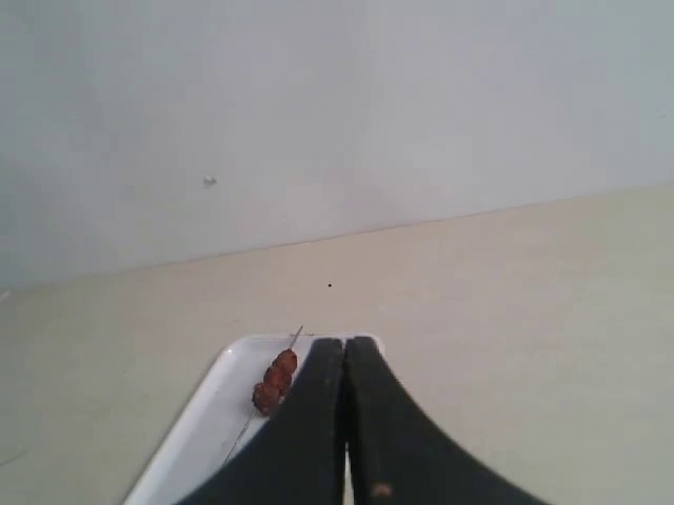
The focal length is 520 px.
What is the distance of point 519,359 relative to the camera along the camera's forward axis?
44.0 centimetres

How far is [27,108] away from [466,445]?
0.719 metres

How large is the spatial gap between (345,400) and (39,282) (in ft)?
3.301

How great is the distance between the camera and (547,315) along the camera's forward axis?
1.541ft

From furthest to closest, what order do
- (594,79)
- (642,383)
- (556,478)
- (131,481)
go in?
(594,79) → (131,481) → (642,383) → (556,478)

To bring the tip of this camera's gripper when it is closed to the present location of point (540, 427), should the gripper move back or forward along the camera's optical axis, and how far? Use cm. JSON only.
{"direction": "forward", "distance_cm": 26.0}

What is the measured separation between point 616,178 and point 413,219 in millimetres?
235

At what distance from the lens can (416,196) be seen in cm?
65.6

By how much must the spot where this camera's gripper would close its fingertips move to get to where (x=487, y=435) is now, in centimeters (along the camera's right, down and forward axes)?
(11.2, 11.8, 27.1)

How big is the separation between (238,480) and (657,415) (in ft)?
1.254

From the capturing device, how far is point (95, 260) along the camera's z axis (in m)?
0.880

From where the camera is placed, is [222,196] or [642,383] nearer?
[642,383]

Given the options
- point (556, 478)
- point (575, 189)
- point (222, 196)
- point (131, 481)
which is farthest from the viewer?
point (222, 196)

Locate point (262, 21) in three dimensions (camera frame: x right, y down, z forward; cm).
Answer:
(-8.0, -23.3, 57.6)

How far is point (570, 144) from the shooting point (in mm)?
567

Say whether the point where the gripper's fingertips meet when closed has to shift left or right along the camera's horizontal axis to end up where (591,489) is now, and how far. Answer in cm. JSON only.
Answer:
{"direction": "right", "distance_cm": 16.1}

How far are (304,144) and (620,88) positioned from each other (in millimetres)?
350

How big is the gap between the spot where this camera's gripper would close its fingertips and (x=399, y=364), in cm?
37.8

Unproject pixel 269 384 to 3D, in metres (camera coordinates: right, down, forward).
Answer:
(-0.061, 0.141, 0.482)

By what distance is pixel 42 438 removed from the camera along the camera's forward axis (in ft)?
1.873

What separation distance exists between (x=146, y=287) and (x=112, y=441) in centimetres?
30.1

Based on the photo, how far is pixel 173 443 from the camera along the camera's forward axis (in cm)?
48.5

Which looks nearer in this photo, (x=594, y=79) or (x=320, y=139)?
(x=594, y=79)

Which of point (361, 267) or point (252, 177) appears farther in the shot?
point (252, 177)

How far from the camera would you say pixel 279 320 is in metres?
0.609

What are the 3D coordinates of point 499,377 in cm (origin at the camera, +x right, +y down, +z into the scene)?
(13.6, 12.0, 43.1)

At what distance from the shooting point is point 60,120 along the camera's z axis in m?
0.738
